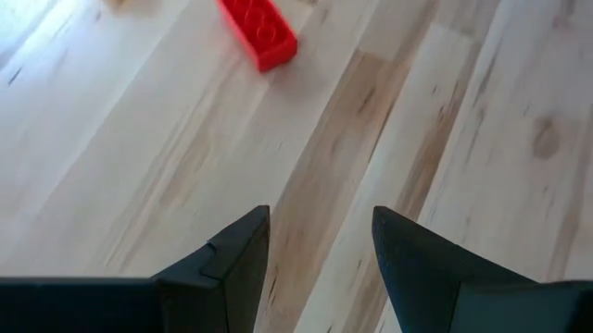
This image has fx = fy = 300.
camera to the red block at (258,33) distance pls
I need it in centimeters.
Around 20.4 centimeters
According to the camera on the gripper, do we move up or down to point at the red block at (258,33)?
Up
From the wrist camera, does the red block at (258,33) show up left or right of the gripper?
Left
